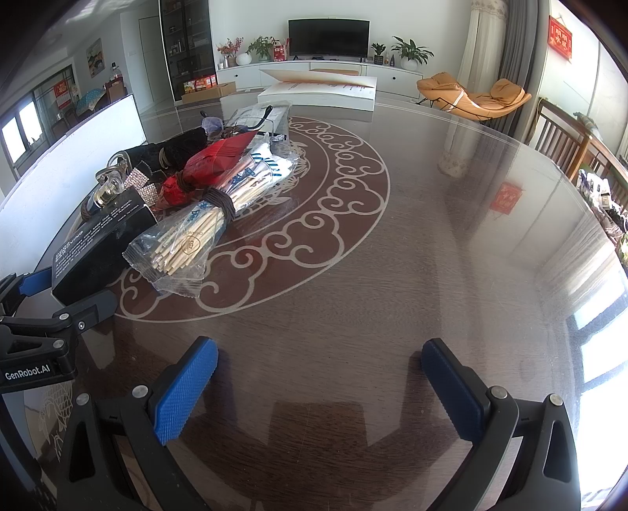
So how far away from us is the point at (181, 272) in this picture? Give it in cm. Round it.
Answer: Roughly 13 cm
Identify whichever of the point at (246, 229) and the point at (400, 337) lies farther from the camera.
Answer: The point at (246, 229)
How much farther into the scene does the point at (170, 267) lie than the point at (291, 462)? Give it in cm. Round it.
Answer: Roughly 4 cm
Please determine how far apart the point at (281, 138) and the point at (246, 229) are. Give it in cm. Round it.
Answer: Roughly 11 cm
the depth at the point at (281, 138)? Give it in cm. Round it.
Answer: Roughly 21 cm
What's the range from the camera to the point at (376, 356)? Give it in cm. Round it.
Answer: Roughly 11 cm
